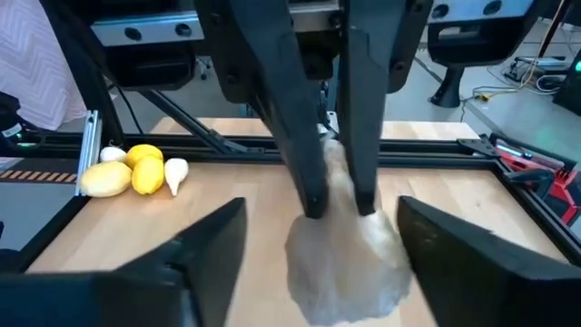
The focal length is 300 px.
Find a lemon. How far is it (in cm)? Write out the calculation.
Pixel: (142, 150)
Edges: (125, 159), (159, 150)
Apparent span = √((159 − 125)² + (159 − 150)²) = 35 px
Actual span ≈ 6.0 cm
Depth = focal length × actual span / apparent span = 300 × 6.0 / 35 = 51.4 cm
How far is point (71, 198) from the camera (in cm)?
49.7
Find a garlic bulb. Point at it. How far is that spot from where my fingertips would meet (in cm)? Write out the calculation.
Where the fingertips would meet: pixel (318, 212), depth ≈ 10.9 cm
Garlic bulb: pixel (176, 164), depth ≈ 50.5 cm
Ahead = object depth − fingertip depth = 50.5 − 10.9 = 39.6 cm
Right of the fingertips ≈ -20.4 cm
Down from the fingertips ≈ -1.4 cm
Total distance = √(ahead² + right² + down²) = √(39.6² + (-20.4)² + (-1.4)²) = 44.6 cm
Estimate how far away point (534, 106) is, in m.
2.882
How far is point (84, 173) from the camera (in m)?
0.481
